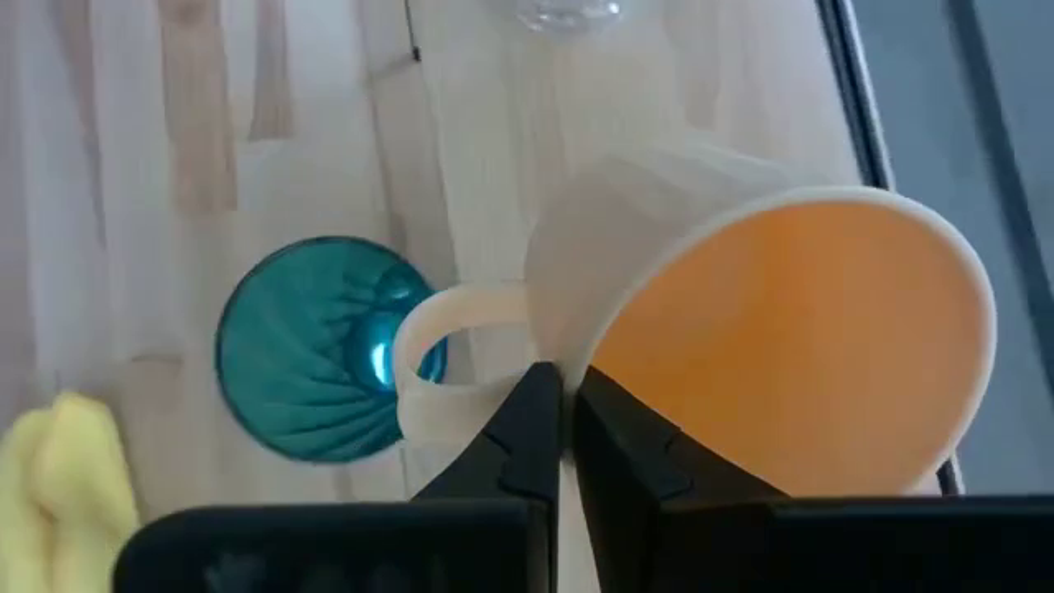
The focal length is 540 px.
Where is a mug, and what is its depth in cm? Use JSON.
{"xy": [774, 298], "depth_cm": 15.0}
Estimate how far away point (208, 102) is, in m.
0.368
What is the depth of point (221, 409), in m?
0.342
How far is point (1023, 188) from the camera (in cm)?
139.1
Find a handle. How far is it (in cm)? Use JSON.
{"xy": [445, 410], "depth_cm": 12.8}
